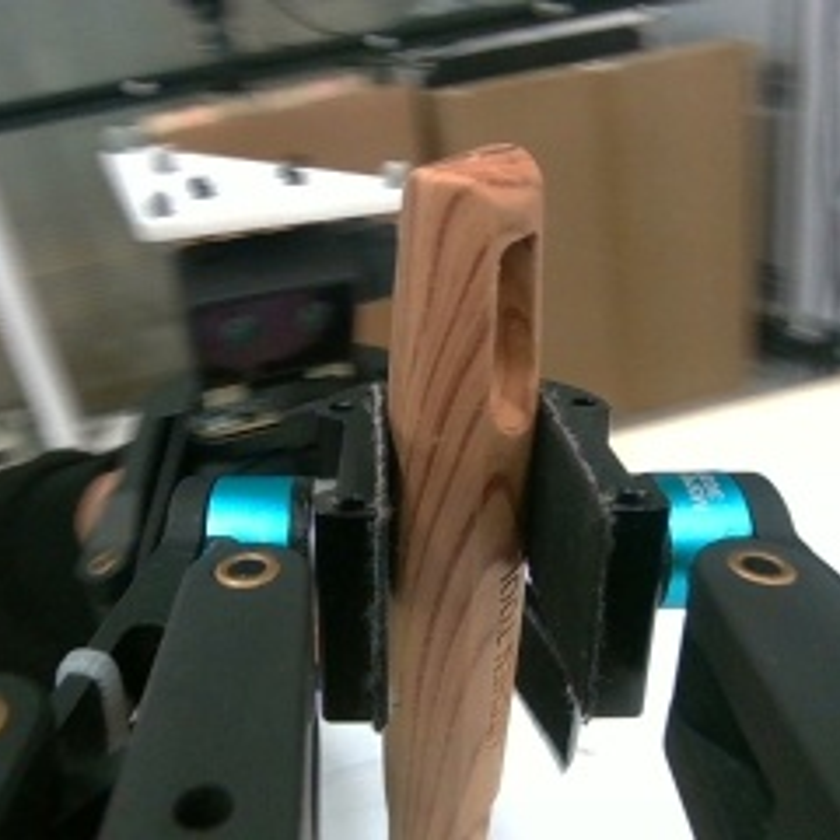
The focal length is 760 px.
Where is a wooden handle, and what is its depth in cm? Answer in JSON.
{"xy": [463, 355], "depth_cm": 8.5}
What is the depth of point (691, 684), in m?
0.07
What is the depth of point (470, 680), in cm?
9.7
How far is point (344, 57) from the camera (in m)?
1.07
